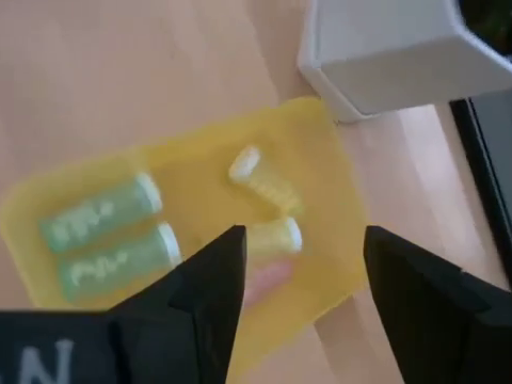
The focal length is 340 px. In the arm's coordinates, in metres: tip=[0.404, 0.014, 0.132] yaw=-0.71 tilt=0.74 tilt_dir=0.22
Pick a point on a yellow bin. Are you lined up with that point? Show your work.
Yellow bin: pixel (185, 192)
Where the gripper would land, going straight down: (180, 258)
Offset right in the image ~ 0.001 m
Offset up in the image ~ 0.047 m
Image right, in the arm's axes = (cos(yaw), sin(yaw)) = (cos(-0.71), sin(-0.71)) = (0.758, -0.652)
Image up, in the arm's axes = (-sin(yaw), cos(yaw)) = (0.652, 0.758)
Move = offset right * image right + offset up * image up = 0.001 * (0.758, -0.652) + 0.047 * (0.652, 0.758) = (0.031, 0.035) m
New position = tip + move = (0.404, 0.014) + (0.031, 0.035) = (0.435, 0.049) m
Distance to move = sqrt(0.031**2 + 0.035**2) = 0.047 m
Lined up (within 0.02 m)? 0.047 >= 0.02, so no
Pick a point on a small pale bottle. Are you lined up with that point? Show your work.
Small pale bottle: pixel (260, 175)
Where the gripper would land, going straight down: (180, 258)
Offset right in the image ~ 0.063 m
Offset up in the image ~ 0.068 m
Image right, in the arm's axes = (cos(yaw), sin(yaw)) = (cos(-0.71), sin(-0.71)) = (0.758, -0.652)
Image up, in the arm's axes = (-sin(yaw), cos(yaw)) = (0.652, 0.758)
Move = offset right * image right + offset up * image up = 0.063 * (0.758, -0.652) + 0.068 * (0.652, 0.758) = (0.092, 0.010) m
New position = tip + move = (0.404, 0.014) + (0.092, 0.010) = (0.496, 0.024) m
Distance to move = sqrt(0.092**2 + 0.010**2) = 0.093 m
Lined up (within 0.02 m)? 0.093 >= 0.02, so no
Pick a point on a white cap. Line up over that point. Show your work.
White cap: pixel (294, 234)
Where the gripper would land, going straight down: (180, 258)
Offset right in the image ~ 0.086 m
Offset up in the image ~ 0.020 m
Image right, in the arm's axes = (cos(yaw), sin(yaw)) = (cos(-0.71), sin(-0.71)) = (0.758, -0.652)
Image up, in the arm's axes = (-sin(yaw), cos(yaw)) = (0.652, 0.758)
Move = offset right * image right + offset up * image up = 0.086 * (0.758, -0.652) + 0.020 * (0.652, 0.758) = (0.078, -0.041) m
New position = tip + move = (0.404, 0.014) + (0.078, -0.041) = (0.482, -0.027) m
Distance to move = sqrt(0.078**2 + (-0.041)**2) = 0.088 m
Already lined up (within 0.02 m)? 0.088 >= 0.02, so no
